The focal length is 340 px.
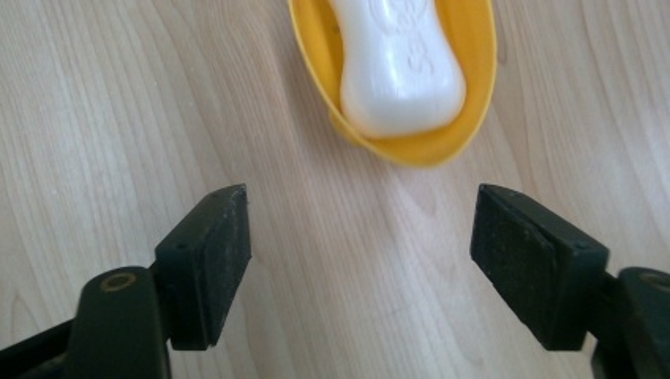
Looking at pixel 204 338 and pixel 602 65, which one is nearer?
pixel 204 338

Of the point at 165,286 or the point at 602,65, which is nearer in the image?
the point at 165,286

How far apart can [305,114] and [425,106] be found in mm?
74

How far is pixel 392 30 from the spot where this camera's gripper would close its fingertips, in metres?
0.070

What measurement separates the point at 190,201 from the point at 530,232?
0.161 meters

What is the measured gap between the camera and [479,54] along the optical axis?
0.465 feet

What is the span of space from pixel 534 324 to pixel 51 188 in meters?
0.225

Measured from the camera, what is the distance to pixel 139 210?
0.182 meters

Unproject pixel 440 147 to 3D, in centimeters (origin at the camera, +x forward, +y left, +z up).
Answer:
(13.4, -4.1, 1.6)

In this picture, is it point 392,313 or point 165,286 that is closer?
point 165,286

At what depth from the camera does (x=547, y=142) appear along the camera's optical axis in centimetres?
18.6

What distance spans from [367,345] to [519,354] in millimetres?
81

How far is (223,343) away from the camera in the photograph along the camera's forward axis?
17.9 cm

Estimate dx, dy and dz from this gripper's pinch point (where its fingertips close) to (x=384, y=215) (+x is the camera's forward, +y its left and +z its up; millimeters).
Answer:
(71, -18, -8)

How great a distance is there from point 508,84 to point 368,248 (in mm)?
118

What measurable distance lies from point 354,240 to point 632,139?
0.162 m

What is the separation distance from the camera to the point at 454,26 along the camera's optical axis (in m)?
0.149

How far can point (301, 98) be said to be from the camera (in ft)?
0.609

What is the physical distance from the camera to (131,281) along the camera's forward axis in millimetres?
64

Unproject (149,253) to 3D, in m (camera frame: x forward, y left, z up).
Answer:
(0.181, 0.098, -0.034)

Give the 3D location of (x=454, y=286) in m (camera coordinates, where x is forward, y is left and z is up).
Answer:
(0.182, -0.064, -0.052)

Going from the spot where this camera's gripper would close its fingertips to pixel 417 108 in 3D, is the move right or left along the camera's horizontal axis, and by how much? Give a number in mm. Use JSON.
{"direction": "right", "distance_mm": 23}

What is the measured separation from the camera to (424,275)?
0.596 feet

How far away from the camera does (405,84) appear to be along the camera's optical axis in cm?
13.0

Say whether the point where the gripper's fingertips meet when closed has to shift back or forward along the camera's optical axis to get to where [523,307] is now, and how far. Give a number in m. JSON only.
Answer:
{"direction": "back", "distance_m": 0.032}
